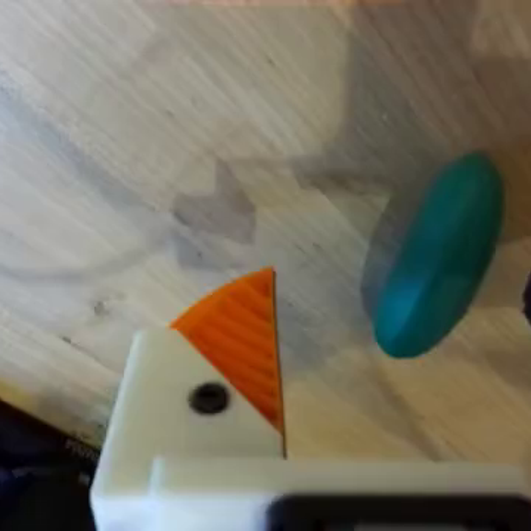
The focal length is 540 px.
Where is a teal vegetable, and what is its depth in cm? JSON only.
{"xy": [438, 254], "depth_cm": 18.9}
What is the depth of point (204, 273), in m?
0.228
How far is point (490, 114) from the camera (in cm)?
18.6
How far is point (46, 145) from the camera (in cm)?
19.3
